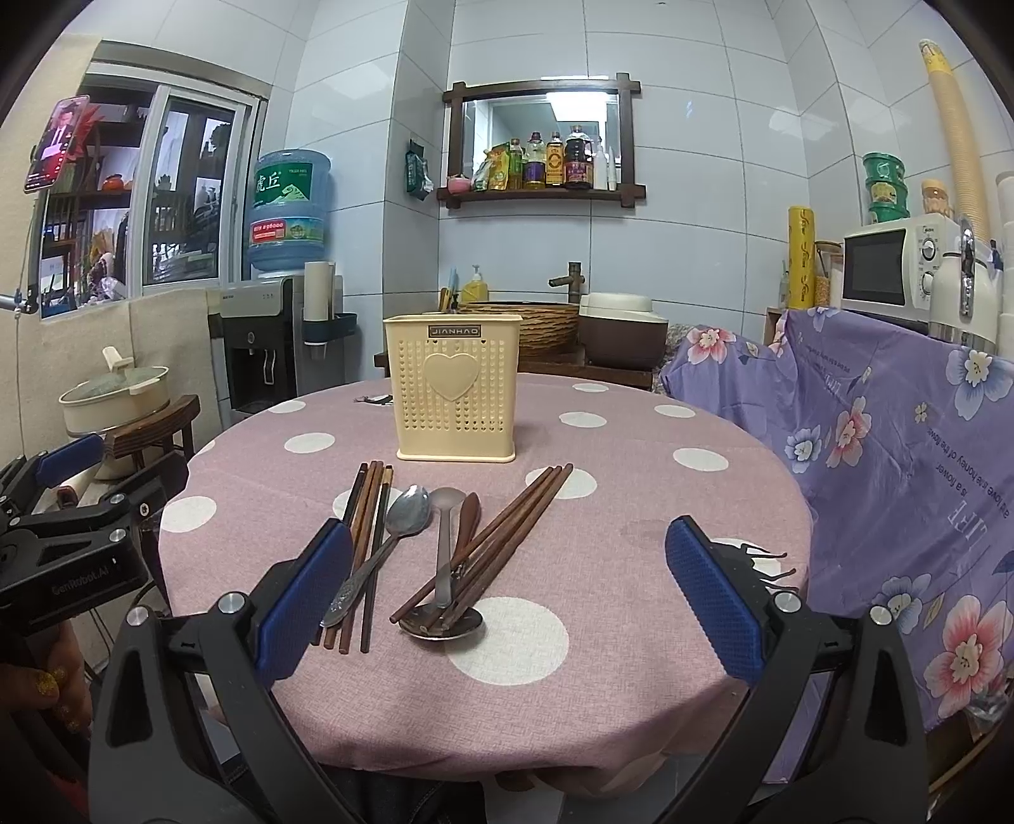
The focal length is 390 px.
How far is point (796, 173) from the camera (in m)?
0.988
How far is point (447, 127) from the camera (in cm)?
128.1
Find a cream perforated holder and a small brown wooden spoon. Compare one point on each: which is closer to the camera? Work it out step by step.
Cream perforated holder: pixel (454, 386), depth ≈ 40.1 cm
Small brown wooden spoon: pixel (467, 517), depth ≈ 30.3 cm
Comparison: 30.3 < 40.1
Answer: small brown wooden spoon
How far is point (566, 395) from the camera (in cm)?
70.0
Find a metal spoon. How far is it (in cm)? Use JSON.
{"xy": [379, 551], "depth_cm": 25.8}
